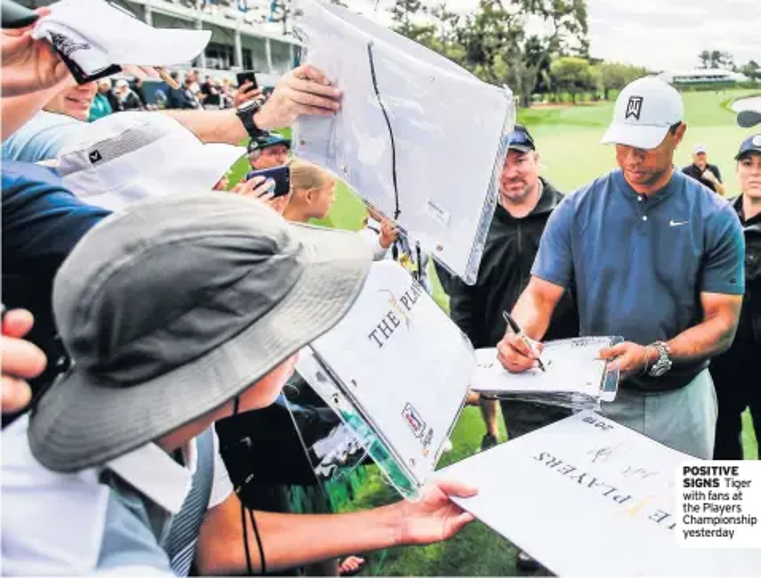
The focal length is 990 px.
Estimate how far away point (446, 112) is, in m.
1.443
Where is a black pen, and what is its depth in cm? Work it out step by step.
Position in the image: (521, 336)
Opposite edges: (503, 311), (546, 370)
Size in the image = sqrt((546 - 503)**2 + (370 - 311)**2) = 73 px
Actual size ~ 12.7 cm
Depth = focal length * actual size / size in the image = 990 * 12.7 / 73 = 172.2 cm
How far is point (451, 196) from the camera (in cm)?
147.9
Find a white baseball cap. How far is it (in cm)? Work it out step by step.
Position in the image: (140, 160)
Opposite edges: (58, 164), (244, 153)
Size in the image = sqrt((244 - 58)**2 + (164 - 153)**2) = 186 px
Actual size ~ 29.2 cm
Depth = focal length * actual size / size in the image = 990 * 29.2 / 186 = 155.4 cm
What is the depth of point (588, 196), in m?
2.034
